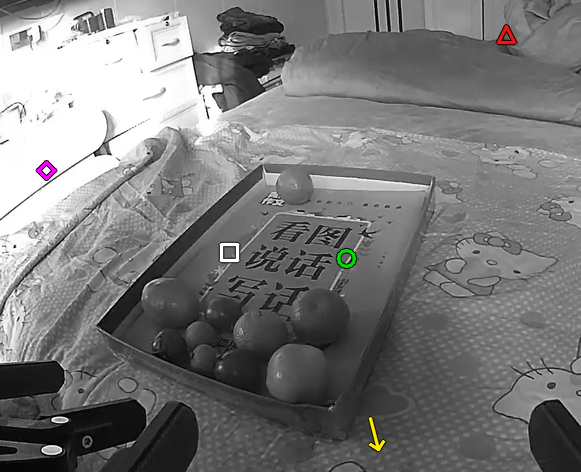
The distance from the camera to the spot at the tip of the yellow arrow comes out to 8 inches.
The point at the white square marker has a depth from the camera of 16 inches.
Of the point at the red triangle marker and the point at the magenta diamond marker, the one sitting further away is the point at the magenta diamond marker.
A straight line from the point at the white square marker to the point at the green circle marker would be 5 inches long.
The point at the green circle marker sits 14 inches from the camera.
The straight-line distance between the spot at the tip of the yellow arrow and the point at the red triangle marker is 42 inches.
